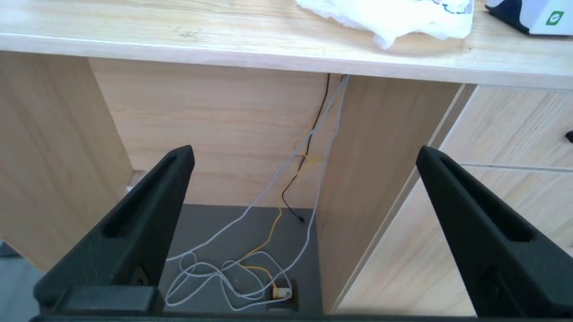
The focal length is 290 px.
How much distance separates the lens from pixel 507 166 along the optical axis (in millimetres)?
424

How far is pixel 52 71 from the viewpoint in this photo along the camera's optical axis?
0.707m

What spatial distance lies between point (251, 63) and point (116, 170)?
89.6 centimetres

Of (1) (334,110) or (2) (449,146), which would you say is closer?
(2) (449,146)

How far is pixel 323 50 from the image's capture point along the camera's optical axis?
1.037 feet

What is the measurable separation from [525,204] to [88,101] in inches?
40.92

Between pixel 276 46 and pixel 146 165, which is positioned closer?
pixel 276 46

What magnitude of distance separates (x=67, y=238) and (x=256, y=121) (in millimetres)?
611

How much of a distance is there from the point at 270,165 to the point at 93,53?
0.835 metres

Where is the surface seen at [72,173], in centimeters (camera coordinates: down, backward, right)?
(2.3, -78.0, -56.3)

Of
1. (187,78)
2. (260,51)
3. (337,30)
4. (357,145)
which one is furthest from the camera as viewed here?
(187,78)

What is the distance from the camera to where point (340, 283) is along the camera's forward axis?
0.850m

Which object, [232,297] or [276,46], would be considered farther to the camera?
[232,297]

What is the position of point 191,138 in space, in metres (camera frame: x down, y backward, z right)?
(-0.092, -1.025, -0.329)

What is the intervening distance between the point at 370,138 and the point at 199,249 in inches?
32.23

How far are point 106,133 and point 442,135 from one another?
37.23 inches

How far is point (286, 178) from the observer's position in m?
1.162

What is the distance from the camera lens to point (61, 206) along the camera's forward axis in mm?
746

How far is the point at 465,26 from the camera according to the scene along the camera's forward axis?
13.70 inches

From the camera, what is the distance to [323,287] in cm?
106.3

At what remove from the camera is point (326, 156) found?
1.069 metres

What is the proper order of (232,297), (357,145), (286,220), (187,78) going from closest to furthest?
1. (357,145)
2. (187,78)
3. (232,297)
4. (286,220)

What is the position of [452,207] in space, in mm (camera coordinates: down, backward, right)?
(16, -111, 61)
